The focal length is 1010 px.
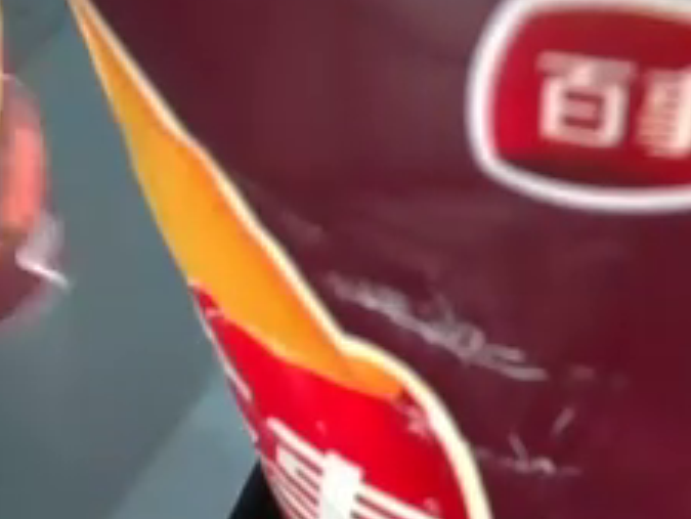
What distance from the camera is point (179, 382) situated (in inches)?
12.24

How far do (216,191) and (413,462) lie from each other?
1.7 cm

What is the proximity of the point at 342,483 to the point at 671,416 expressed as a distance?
0.02m

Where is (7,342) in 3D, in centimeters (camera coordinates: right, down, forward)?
(-10.0, 2.6, 31.8)

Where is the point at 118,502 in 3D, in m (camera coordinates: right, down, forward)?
(-0.060, 0.066, 0.279)

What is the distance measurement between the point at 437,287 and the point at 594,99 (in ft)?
0.04

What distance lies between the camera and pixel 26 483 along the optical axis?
0.28 metres

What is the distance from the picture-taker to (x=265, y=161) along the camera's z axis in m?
0.04

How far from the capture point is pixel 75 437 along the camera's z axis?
0.29 m

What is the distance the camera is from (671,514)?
51mm

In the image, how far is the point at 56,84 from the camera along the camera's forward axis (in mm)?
408

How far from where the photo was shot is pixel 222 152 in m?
0.04

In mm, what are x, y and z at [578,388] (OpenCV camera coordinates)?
(11, 6, 47)

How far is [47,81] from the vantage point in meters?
0.41

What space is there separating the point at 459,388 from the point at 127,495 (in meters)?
0.25

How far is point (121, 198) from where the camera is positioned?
36.6 centimetres

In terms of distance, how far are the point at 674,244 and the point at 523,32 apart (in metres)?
0.01
